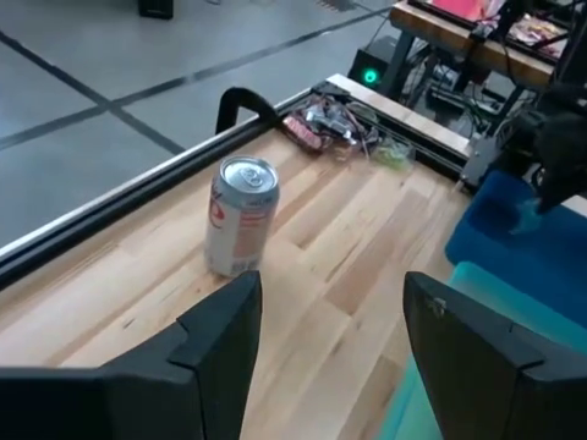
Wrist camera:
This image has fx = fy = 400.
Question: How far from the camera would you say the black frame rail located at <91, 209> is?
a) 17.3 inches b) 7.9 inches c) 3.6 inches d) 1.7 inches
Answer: a

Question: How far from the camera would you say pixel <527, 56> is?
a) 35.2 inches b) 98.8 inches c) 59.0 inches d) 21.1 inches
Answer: c

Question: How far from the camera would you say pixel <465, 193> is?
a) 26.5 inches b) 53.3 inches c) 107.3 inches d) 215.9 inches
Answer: a

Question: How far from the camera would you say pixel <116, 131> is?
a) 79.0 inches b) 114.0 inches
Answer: a

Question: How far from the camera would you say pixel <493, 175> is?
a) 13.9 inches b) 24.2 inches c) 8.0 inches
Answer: b

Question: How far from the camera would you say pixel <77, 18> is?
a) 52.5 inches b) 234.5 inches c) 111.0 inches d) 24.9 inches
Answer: c

